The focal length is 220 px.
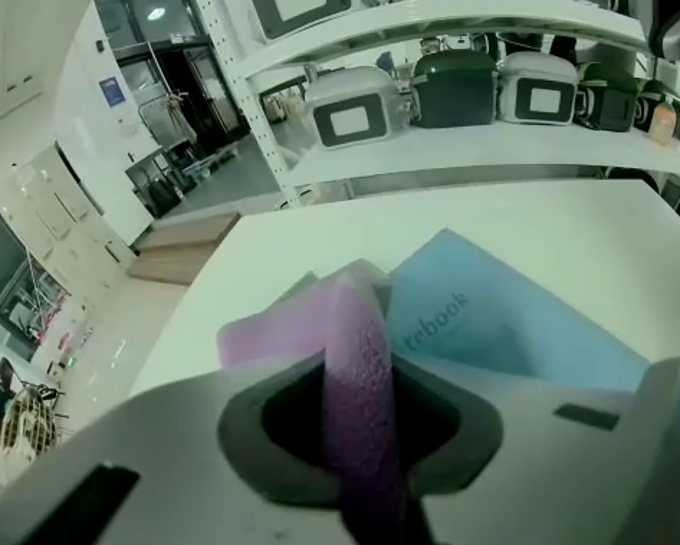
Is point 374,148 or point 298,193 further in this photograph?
point 298,193

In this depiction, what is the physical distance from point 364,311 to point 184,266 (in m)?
2.071

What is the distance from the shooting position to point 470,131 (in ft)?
1.800

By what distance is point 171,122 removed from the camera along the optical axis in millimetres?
2743

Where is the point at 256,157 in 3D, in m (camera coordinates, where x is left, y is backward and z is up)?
(1.185, -2.657, 1.570)

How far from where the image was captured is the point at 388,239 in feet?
0.654

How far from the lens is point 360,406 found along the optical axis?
3.22 inches

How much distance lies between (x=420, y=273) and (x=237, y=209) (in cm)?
200.1

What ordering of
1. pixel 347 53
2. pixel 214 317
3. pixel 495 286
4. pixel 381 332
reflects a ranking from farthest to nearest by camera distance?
1. pixel 347 53
2. pixel 214 317
3. pixel 495 286
4. pixel 381 332

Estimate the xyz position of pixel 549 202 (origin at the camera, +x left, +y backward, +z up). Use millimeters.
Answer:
(-216, -159, 66)

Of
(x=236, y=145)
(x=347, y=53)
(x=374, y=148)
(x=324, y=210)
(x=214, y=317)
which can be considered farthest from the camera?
(x=236, y=145)

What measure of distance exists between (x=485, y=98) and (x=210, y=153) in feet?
14.388

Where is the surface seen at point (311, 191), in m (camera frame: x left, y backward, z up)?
(0.160, -1.118, 0.435)

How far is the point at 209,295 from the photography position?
0.229 metres

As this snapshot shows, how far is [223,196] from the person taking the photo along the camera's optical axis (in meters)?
1.971

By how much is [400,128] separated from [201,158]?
13.059 feet

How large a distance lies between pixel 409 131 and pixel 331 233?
673mm

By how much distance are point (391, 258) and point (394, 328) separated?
0.070 meters

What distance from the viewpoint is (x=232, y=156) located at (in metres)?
3.261

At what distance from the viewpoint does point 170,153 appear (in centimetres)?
271.1

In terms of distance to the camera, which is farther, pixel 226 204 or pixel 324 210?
pixel 226 204

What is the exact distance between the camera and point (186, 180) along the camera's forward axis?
105.33 inches

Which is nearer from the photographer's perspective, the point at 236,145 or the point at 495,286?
the point at 495,286
